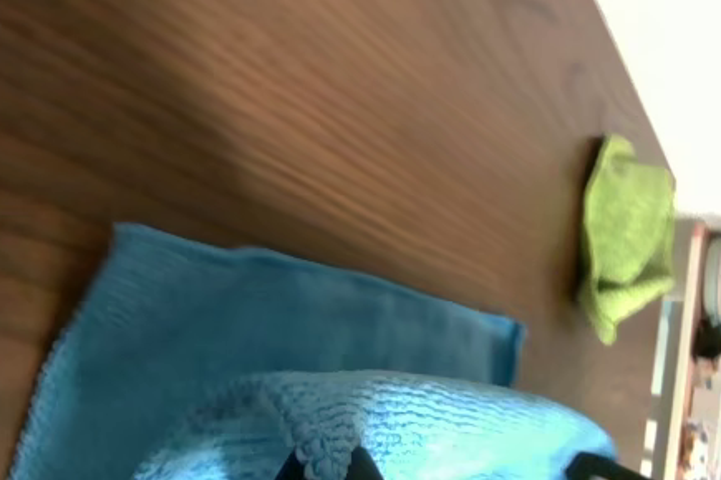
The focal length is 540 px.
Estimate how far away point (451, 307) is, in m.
0.296
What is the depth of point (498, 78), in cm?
33.0
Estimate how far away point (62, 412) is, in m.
0.143
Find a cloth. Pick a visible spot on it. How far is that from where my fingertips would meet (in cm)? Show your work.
Where the fingertips would meet: pixel (318, 473), depth ~ 9.5 cm
Cloth: pixel (627, 224), depth ~ 46.9 cm
Ahead = object depth - fingertip depth = 46.9 - 9.5 = 37.4 cm
Right of the fingertips ~ 26.7 cm
Down from the fingertips ~ -8.5 cm
Straight-line distance = sqrt(ahead**2 + right**2 + down**2) = sqrt(37.4**2 + 26.7**2 + (-8.5)**2) = 46.7 cm
